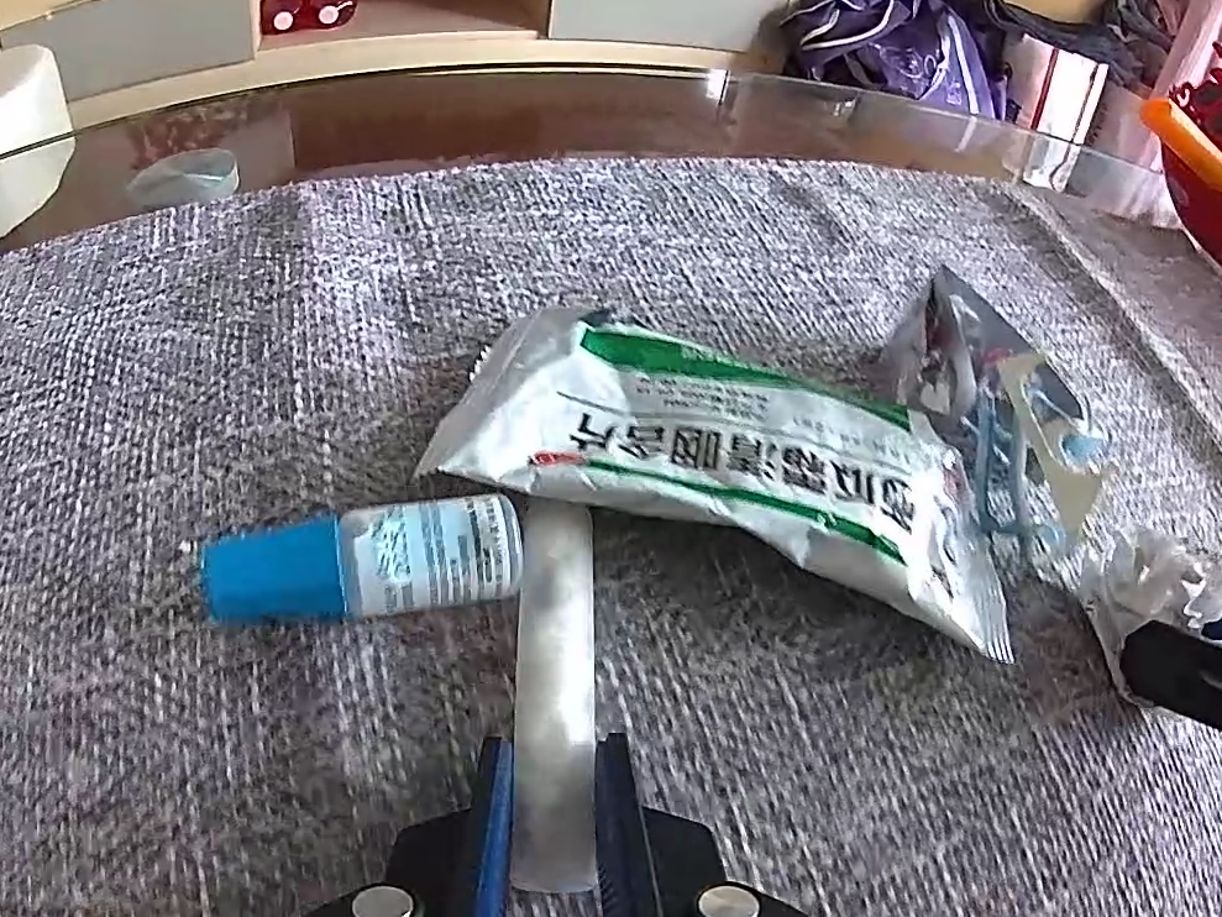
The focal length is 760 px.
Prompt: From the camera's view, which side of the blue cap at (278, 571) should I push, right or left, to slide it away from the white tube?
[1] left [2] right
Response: [2]

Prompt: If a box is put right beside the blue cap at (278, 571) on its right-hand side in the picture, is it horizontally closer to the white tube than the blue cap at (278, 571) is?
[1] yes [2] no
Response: [1]

